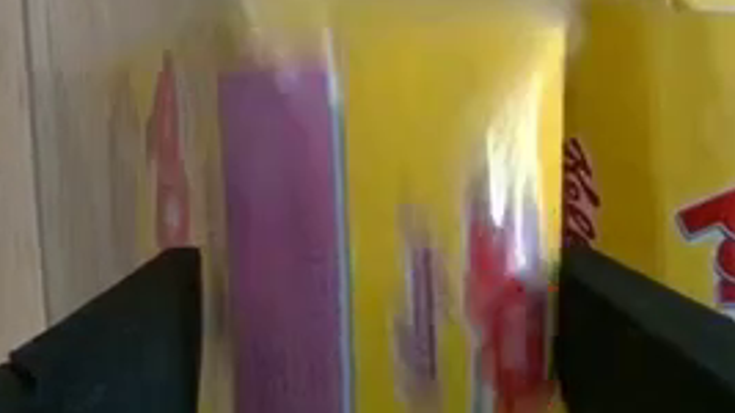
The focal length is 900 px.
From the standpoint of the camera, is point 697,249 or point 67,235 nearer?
point 697,249

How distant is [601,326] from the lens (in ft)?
0.30

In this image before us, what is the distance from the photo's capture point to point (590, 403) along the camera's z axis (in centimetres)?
9.5

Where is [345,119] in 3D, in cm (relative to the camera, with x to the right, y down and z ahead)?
(-0.2, -0.9, 9.2)

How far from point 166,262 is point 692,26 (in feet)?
0.24

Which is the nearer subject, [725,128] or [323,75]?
[323,75]

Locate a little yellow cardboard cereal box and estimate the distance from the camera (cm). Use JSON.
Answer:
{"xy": [381, 293], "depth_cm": 9.5}

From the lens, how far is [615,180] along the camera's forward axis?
12.1 centimetres

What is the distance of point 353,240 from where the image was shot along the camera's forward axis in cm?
9.3

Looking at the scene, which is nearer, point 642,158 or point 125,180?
point 642,158

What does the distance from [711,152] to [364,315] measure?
54 mm

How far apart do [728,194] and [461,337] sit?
0.148 feet

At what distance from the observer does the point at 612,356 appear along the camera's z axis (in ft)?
0.29

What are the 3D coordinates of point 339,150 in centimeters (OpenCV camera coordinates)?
(-0.3, -0.6, 9.2)

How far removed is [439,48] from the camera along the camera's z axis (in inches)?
3.71

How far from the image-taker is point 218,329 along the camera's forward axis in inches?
3.82

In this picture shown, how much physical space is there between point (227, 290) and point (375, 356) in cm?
1.7

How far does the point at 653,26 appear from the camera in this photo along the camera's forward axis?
0.12 metres
